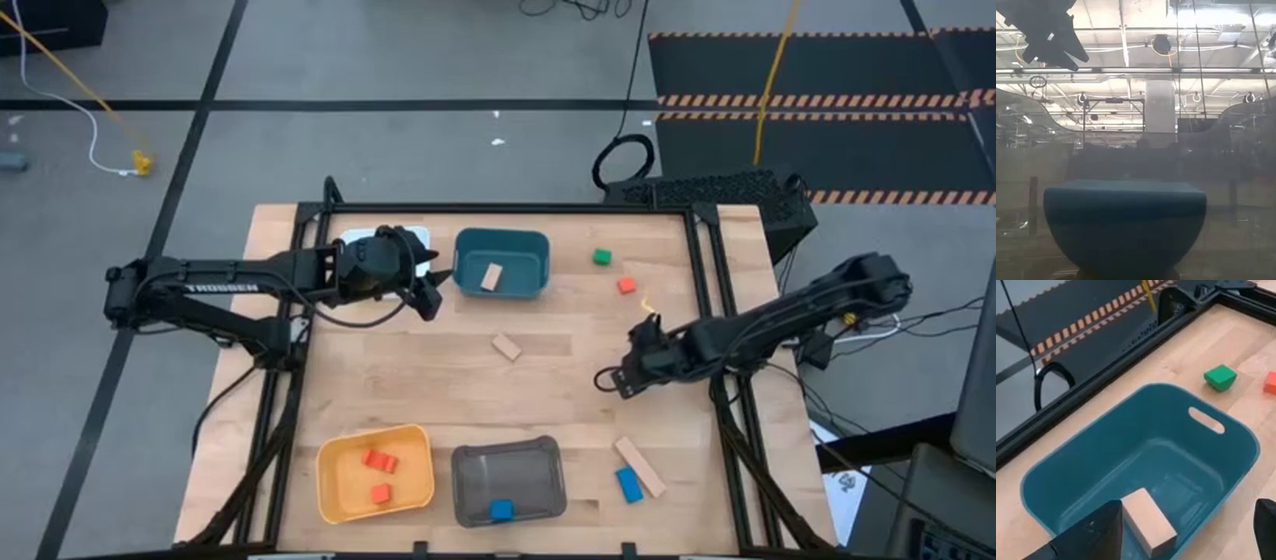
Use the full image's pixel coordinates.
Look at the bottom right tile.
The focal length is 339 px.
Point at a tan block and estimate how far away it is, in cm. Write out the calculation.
Position in the image: (1147, 522)
Opposite edges: (1131, 493), (1166, 551)
Apparent span = sqrt((1166 - 1131)^2 + (551 - 493)^2) = 68 px
Real span ≈ 6.7 cm
Depth = focal length * real span / apparent span = 339 * 6.7 / 68 = 33.4 cm
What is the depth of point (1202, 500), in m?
0.38
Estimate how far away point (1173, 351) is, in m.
0.55
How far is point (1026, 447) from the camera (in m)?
0.41
